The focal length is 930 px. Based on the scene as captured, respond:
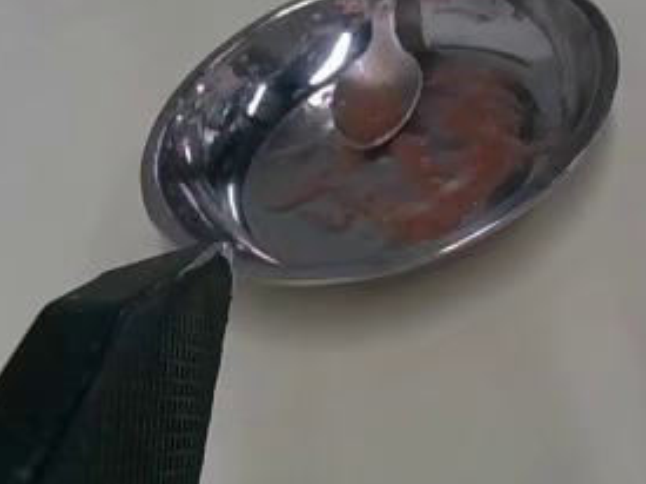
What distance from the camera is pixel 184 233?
0.905ft

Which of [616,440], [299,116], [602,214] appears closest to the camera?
[616,440]

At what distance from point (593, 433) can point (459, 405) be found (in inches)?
1.34

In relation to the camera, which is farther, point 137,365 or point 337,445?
point 337,445

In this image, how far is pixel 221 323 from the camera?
0.106m

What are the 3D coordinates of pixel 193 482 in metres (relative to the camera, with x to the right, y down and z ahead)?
(-0.012, 0.023, 0.093)

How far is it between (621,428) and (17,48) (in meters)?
0.357

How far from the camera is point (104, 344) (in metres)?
0.075

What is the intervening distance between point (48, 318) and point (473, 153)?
21.5cm

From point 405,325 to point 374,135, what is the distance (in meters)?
0.080

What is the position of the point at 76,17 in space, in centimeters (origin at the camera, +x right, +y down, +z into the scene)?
(-11.8, -10.9, 46.5)

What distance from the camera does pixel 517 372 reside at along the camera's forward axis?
0.227 metres

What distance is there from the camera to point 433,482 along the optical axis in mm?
215

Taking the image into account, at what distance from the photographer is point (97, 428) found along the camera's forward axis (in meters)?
0.071

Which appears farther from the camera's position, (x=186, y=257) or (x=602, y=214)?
(x=602, y=214)

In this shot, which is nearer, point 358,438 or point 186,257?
point 186,257

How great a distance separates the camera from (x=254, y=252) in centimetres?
27.8

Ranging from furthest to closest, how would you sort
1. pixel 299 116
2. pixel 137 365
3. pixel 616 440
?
1. pixel 299 116
2. pixel 616 440
3. pixel 137 365

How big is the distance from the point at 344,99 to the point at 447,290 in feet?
0.308

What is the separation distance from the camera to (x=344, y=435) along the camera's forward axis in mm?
233

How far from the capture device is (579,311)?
0.763ft

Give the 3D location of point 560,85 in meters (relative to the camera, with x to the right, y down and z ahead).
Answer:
(0.074, -0.049, 0.280)

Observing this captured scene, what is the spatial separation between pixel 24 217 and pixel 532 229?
0.185m
